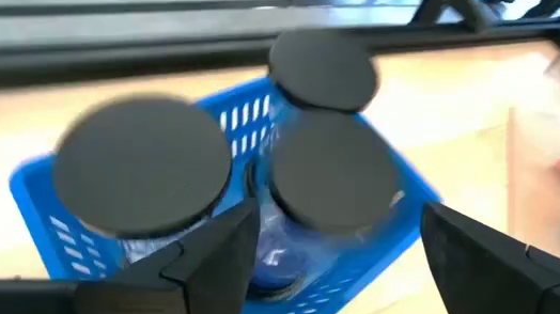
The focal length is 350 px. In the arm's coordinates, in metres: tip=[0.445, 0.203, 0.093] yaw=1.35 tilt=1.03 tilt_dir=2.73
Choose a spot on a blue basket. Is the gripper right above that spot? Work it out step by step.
Blue basket: pixel (41, 209)
Going straight down, the gripper lands at: (338, 214)
Gap right in the image ~ -0.098 m
Gap up in the image ~ 0.008 m
Image right, in the arm's axes = (cos(yaw), sin(yaw)) = (cos(1.35), sin(1.35)) = (0.219, 0.976)
Image up, in the arm's axes = (-sin(yaw), cos(yaw)) = (-0.976, 0.219)
Move = gap right * image right + gap up * image up = -0.098 * (0.219, 0.976) + 0.008 * (-0.976, 0.219) = (-0.029, -0.094) m
New position = tip + move = (0.445, 0.203) + (-0.029, -0.094) = (0.416, 0.109) m
Distance to move = sqrt((-0.029)**2 + (-0.094)**2) = 0.098 m
Lined up (within 0.02 m)? 0.098 >= 0.02, so no
